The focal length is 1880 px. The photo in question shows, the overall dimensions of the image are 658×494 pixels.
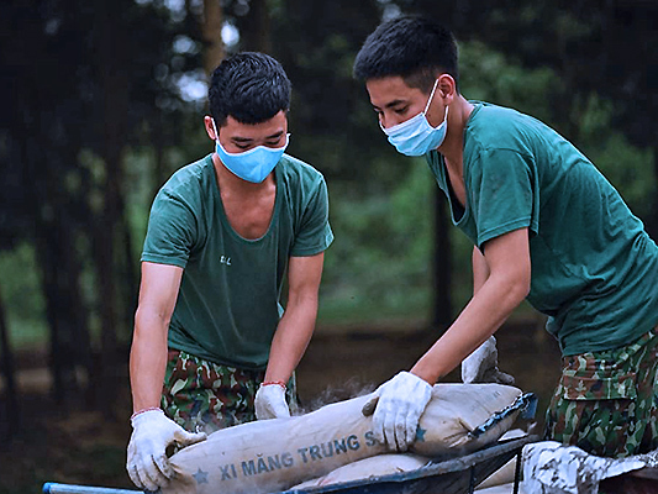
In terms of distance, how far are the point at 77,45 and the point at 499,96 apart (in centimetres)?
345

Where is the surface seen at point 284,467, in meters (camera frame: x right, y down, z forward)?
(-0.09, 0.47, 4.02)

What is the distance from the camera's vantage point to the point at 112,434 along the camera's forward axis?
13570 millimetres

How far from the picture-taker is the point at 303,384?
15539mm

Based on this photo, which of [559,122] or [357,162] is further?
[357,162]

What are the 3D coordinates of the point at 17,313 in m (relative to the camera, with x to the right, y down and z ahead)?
(-4.87, 1.03, 29.48)

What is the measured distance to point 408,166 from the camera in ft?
70.2

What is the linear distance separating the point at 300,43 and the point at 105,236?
204cm

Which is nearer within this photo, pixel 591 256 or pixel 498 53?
pixel 591 256

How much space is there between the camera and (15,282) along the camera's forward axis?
29.2 metres

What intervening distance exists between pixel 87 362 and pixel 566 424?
10.7 metres

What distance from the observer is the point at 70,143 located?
13.9 metres

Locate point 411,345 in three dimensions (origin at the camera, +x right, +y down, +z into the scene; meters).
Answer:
(0.83, 0.99, 18.98)

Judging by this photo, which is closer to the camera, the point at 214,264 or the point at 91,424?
the point at 214,264

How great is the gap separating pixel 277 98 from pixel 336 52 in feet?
31.1

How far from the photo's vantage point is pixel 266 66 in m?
5.09

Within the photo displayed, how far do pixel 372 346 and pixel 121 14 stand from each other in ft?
26.6

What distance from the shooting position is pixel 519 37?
13454 millimetres

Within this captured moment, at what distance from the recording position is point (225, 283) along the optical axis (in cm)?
514

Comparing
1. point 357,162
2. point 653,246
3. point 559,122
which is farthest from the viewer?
point 357,162

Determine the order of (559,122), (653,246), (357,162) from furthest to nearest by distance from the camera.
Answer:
(357,162) → (559,122) → (653,246)

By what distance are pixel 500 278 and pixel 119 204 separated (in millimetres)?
10370

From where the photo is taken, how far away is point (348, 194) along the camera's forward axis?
29.4 metres
